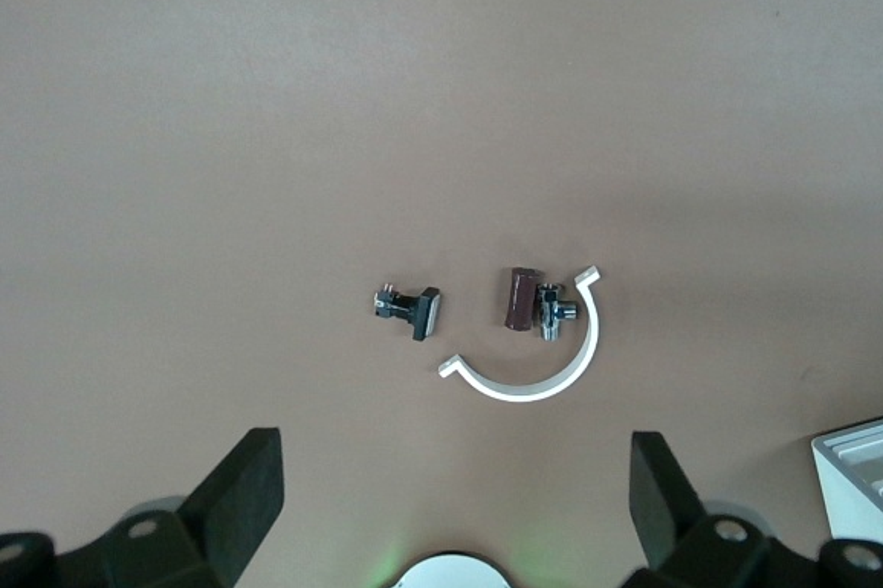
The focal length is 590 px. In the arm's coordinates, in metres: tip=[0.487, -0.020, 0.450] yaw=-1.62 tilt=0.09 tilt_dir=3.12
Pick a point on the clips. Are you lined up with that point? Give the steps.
Clips: pixel (520, 301)
Going straight down, the gripper lands at: (482, 222)
Error right in the image ~ 0.037 m
Error up in the image ~ -0.079 m
Image right, in the arm's axes = (cos(yaw), sin(yaw)) = (cos(-1.62), sin(-1.62)) = (-0.049, -0.999)
Image up, in the arm's axes = (-sin(yaw), cos(yaw)) = (0.999, -0.049)
Move = error right * image right + error up * image up = 0.037 * (-0.049, -0.999) + (-0.079) * (0.999, -0.049) = (-0.081, -0.033) m
Target = tip + move = (0.487, -0.020) + (-0.081, -0.033) = (0.406, -0.053) m
Distance to move = sqrt((-0.081)**2 + (-0.033)**2) = 0.087 m
Lined up (within 0.02 m)? 0.087 >= 0.02, so no
